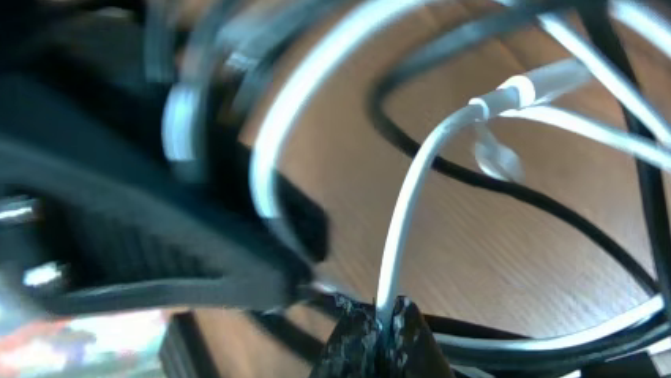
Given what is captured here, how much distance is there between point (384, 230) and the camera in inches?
13.24

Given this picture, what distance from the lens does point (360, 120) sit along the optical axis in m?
0.362

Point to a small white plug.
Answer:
(532, 87)

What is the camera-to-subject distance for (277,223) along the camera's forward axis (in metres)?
0.111

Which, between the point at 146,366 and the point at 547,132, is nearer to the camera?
the point at 547,132

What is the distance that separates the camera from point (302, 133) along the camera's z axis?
421mm

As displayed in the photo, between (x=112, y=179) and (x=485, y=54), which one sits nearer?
(x=112, y=179)

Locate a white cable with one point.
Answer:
(401, 214)

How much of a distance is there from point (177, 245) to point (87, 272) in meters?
0.031

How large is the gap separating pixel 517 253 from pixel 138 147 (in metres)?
0.202

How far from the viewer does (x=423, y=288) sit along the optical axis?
307 millimetres

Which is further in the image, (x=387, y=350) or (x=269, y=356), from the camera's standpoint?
(x=269, y=356)

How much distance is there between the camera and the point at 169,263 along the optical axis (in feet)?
0.377

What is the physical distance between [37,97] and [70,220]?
2.8 centimetres

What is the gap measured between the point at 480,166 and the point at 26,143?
22.3 cm

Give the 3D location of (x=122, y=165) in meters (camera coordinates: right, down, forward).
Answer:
(-0.044, -0.005, 0.108)

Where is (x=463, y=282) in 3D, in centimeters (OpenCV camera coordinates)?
(7.1, 5.2, 28.3)

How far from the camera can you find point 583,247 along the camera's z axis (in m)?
0.229

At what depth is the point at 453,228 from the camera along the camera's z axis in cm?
29.1
